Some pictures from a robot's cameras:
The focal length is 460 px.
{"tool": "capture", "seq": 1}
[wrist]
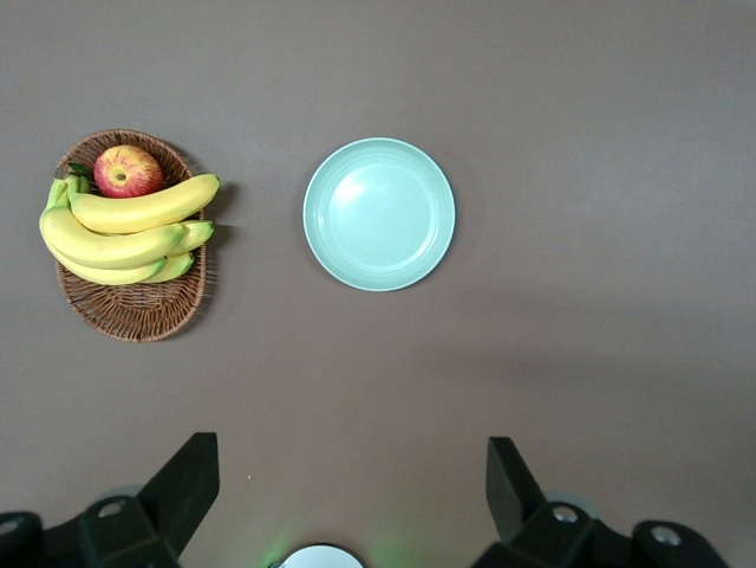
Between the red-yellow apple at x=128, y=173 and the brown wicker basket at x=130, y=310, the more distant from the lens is the brown wicker basket.
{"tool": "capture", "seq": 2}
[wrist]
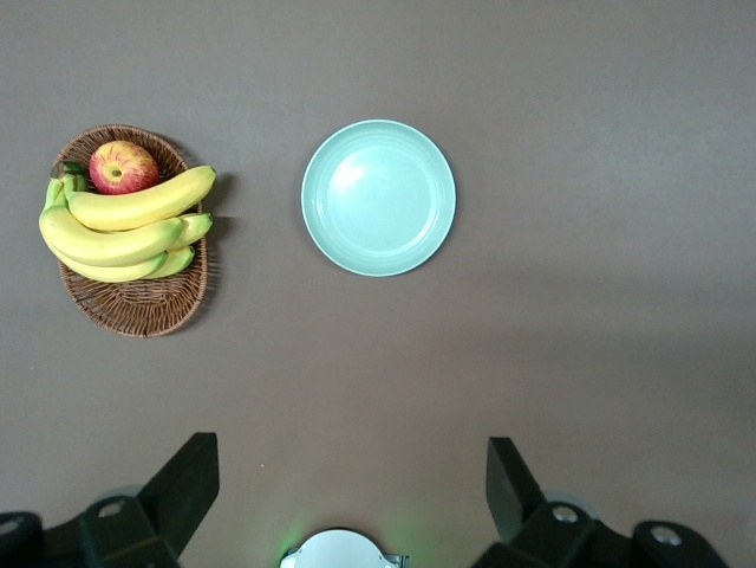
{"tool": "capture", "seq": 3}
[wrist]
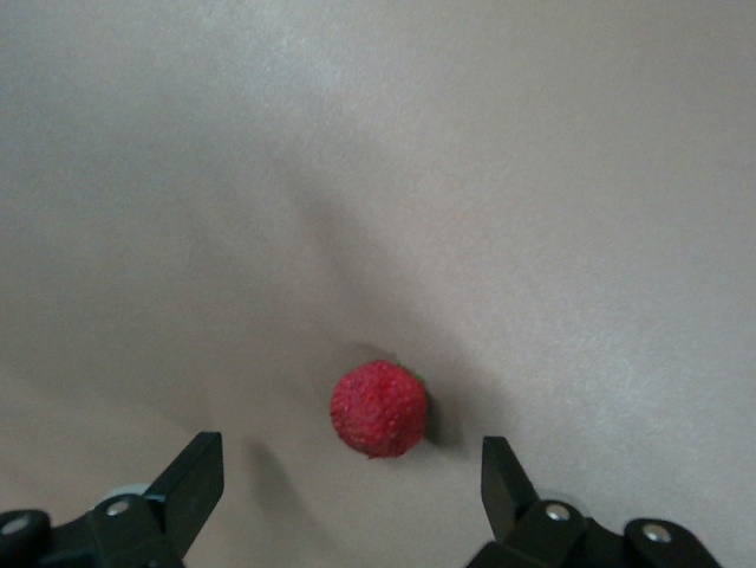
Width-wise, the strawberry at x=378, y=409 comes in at 3.3 centimeters.
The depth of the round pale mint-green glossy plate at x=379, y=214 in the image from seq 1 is 61.7 centimeters.
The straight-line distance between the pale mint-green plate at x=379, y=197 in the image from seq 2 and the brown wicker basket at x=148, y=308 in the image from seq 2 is 36.0 centimeters.
